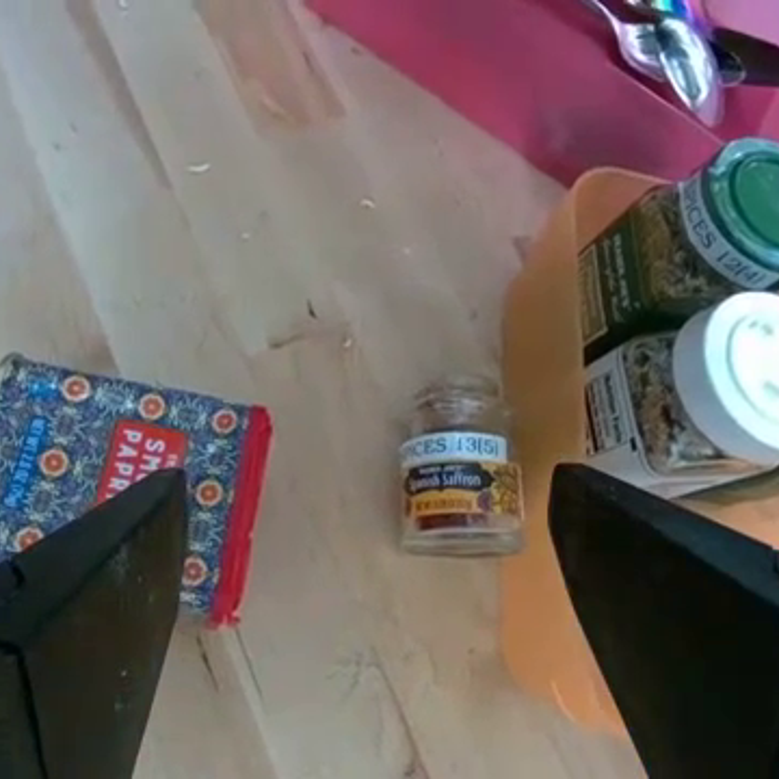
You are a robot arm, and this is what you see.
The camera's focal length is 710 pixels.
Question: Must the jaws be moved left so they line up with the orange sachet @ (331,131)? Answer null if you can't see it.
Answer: null

